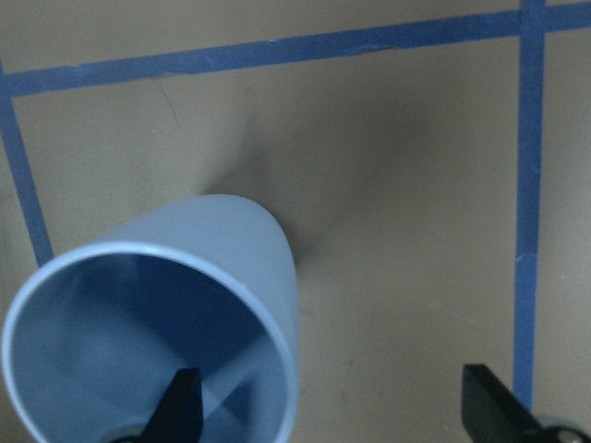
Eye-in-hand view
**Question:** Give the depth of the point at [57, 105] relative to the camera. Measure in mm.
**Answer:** 194 mm

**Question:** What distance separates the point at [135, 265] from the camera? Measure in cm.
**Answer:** 16.7 cm

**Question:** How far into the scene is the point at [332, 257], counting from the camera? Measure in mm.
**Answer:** 205 mm

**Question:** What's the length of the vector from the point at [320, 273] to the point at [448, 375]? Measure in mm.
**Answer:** 85 mm

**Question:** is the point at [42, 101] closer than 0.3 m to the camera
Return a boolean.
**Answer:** true

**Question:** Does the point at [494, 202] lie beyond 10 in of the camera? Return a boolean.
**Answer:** false

